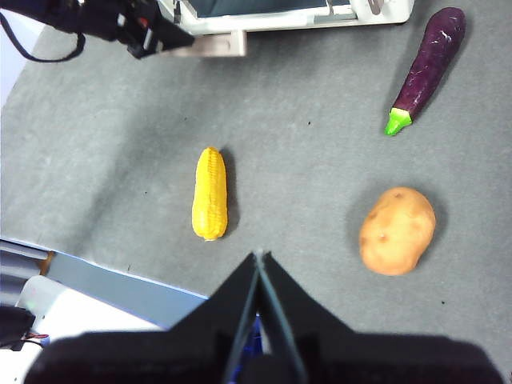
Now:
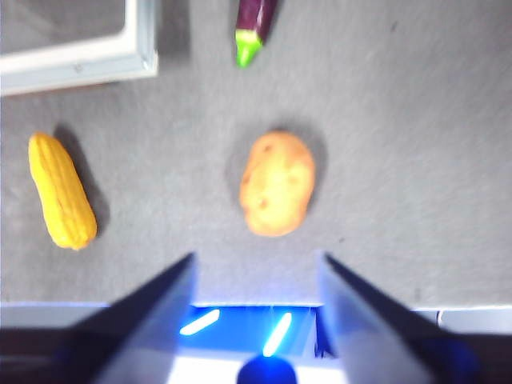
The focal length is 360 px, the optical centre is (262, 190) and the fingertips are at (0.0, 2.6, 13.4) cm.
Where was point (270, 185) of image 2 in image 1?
[394, 224]
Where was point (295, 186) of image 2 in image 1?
[417, 232]
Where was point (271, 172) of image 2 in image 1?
[398, 214]
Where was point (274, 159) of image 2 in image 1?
[402, 204]
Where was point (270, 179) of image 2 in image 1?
[395, 219]
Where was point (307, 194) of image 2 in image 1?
[424, 245]
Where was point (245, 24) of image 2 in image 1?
[401, 104]
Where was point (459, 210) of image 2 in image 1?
out of view
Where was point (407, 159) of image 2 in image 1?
out of view
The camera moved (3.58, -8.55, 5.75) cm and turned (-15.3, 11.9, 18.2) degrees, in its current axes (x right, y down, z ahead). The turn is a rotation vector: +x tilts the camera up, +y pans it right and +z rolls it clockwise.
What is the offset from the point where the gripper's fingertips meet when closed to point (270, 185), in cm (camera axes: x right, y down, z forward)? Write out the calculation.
In image 1: (394, 224)
Lens distortion: small
Without the rotation = (394, 224) rotated by (15.3, -11.9, -18.2) degrees = (306, 99)
Parallax in y = 99 - 185 = -86 px
Pixels from centre = 99 - 190 = -91 px
Depth = (focal length * move down - pixels from centre * move ahead) / parallax = (360 * (-8.55) - (-91) * 5.75) / (-86) = (-3078 - (-523.25)) / (-86) = -2554.75 / (-86) = 29.7 cm
Right of the camera = (x - centre x) * depth / focal length = (270 - 262) * 29.7 / 360 = 0.7 cm
Down from the camera = (y - centre y) * depth / focal length = (185 - 190) * 29.7 / 360 = -0.4 cm
From the fingertips = (right, down, depth) - fingertips = (0.7, -0.4, 29.7) - (0.0, 2.6, 13.4) = (0.7, -3.0, 16.3) cm
Between the fingers? no
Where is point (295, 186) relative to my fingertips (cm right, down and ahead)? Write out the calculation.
In image 1: (417, 232)
Lens distortion: small
Without the rotation = (417, 232) rotated by (15.3, -11.9, -18.2) degrees = (328, 100)
Parallax in y = 100 - 186 = -86 px
Pixels from centre = 100 - 190 = -90 px
Depth = (focal length * move down - pixels from centre * move ahead) / parallax = (360 * (-8.55) - (-90) * 5.75) / (-86) = (-3078 - (-517.5)) / (-86) = -2560.5 / (-86) = 29.8 cm
Right of the camera = (x - centre x) * depth / focal length = (295 - 262) * 29.8 / 360 = 2.7 cm
Down from the camera = (y - centre y) * depth / focal length = (186 - 190) * 29.8 / 360 = -0.3 cm
From the fingertips = (right, down, depth) - fingertips = (2.7, -0.3, 29.8) - (0.0, 2.6, 13.4) = (2.7, -2.9, 16.4) cm
Between the fingers? no
